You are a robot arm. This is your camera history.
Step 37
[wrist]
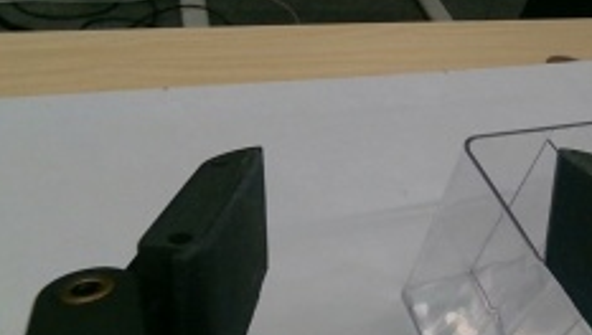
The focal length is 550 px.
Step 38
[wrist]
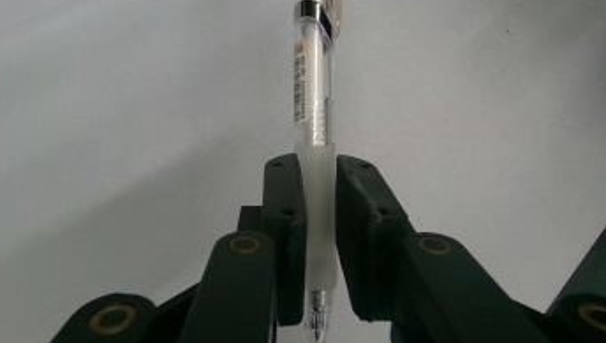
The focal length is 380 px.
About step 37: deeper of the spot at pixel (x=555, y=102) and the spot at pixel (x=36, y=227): The spot at pixel (x=555, y=102)
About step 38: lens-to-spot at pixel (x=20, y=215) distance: 12 centimeters
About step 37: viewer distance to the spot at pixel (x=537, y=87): 41 centimeters
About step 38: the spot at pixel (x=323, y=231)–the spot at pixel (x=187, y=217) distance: 6 centimeters
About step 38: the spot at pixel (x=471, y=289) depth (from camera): 6 centimeters
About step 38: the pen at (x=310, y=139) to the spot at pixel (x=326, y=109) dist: 1 centimeter
